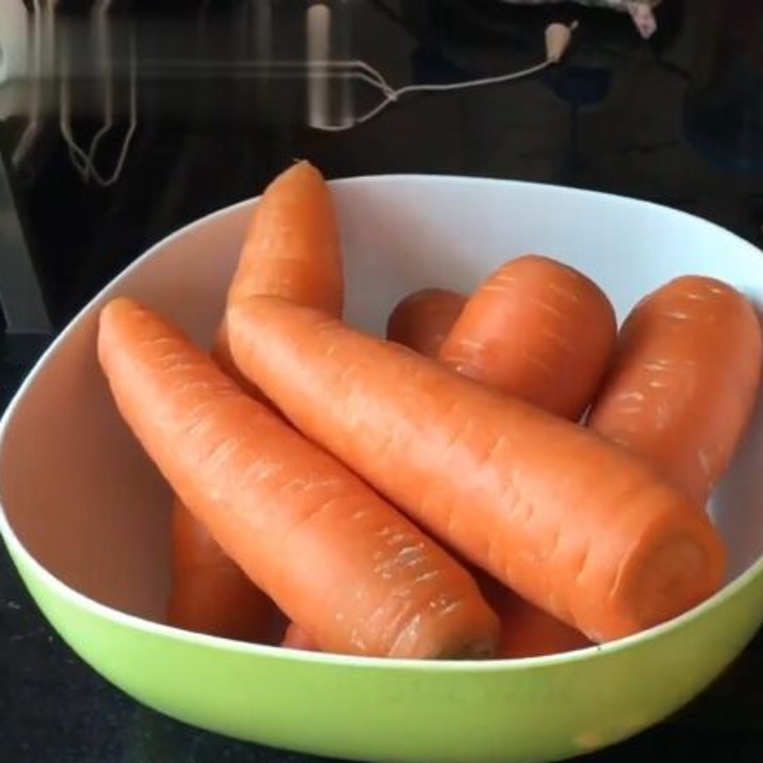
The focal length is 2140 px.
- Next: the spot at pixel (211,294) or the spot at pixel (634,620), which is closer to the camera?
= spot at pixel (634,620)
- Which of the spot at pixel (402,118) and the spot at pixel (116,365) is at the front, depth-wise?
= spot at pixel (116,365)
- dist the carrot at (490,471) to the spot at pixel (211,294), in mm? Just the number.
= 183
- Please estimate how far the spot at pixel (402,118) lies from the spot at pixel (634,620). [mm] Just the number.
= 436
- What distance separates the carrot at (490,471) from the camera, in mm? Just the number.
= 734
